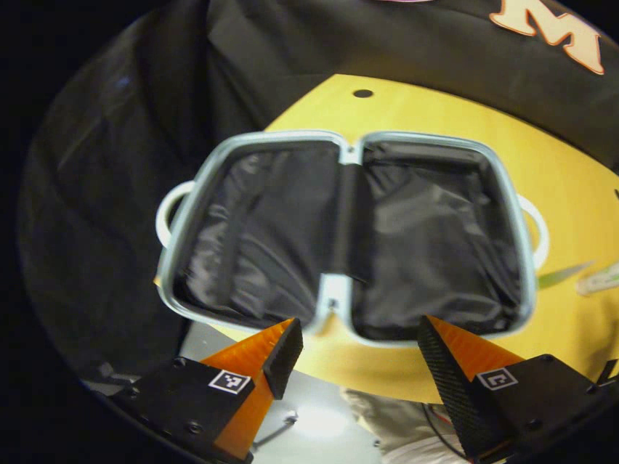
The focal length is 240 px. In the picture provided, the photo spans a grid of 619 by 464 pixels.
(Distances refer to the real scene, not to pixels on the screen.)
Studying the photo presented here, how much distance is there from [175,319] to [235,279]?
91.8 cm

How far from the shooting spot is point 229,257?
296 millimetres

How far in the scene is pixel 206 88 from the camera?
1.962 ft

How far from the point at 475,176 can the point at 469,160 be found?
0.036 metres

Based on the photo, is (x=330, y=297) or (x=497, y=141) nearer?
(x=330, y=297)

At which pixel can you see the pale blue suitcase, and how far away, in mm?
(346, 234), 241 mm

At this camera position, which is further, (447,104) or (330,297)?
(447,104)

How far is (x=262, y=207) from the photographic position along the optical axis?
0.318 m

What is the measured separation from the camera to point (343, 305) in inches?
8.20

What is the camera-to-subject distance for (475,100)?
0.417 meters

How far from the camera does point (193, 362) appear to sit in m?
0.075

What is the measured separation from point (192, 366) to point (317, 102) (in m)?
0.625

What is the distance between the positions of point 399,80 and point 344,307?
26.74 inches

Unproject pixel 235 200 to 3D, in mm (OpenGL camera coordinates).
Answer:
(-113, 54, -338)

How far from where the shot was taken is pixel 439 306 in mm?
239

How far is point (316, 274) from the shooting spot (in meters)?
0.257

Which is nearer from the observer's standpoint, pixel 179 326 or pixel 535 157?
pixel 535 157

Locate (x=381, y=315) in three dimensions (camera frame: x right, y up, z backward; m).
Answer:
(0.082, -0.115, -0.253)
